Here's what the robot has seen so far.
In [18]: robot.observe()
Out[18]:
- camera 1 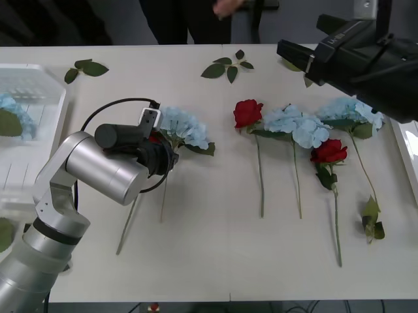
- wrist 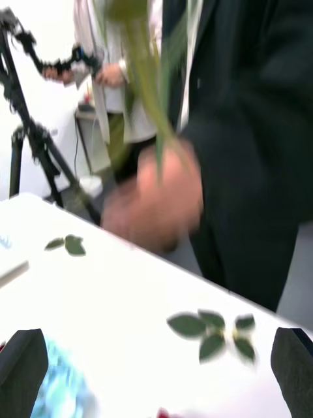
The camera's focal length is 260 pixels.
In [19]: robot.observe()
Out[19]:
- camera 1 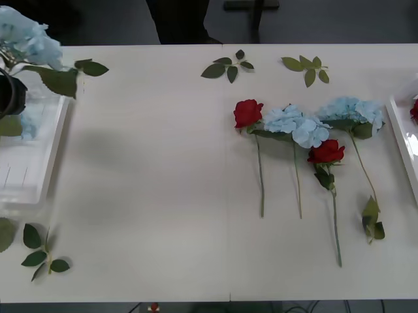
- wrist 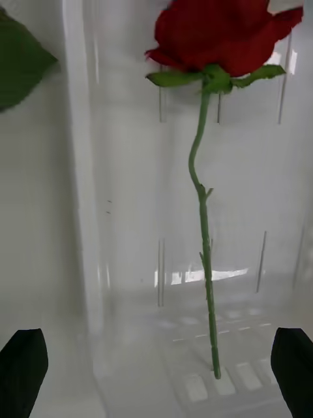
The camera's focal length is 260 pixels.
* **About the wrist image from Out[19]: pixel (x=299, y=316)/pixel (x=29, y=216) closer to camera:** Pixel (x=29, y=216).
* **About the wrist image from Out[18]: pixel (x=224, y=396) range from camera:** 36.8 cm.
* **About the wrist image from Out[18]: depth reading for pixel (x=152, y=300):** 52.2 cm.
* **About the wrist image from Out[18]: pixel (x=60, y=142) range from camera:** 236.9 cm.
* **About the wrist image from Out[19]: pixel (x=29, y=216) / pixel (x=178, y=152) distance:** 13.8 cm.
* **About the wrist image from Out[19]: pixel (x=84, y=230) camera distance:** 22.7 cm.
